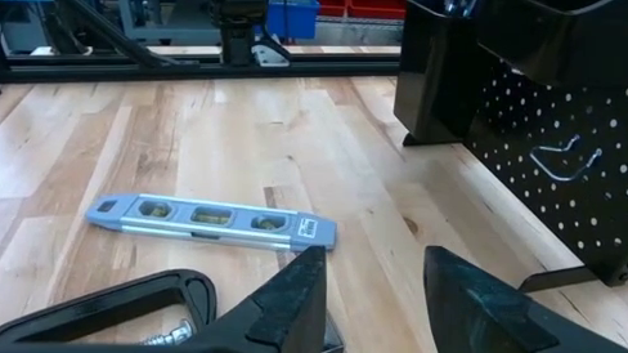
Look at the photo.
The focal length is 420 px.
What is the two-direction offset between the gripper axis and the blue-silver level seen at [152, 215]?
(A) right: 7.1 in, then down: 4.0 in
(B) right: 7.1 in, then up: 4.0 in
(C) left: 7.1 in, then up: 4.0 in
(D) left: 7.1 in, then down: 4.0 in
(D)
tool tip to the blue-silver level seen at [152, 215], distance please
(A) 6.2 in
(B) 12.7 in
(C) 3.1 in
(B)
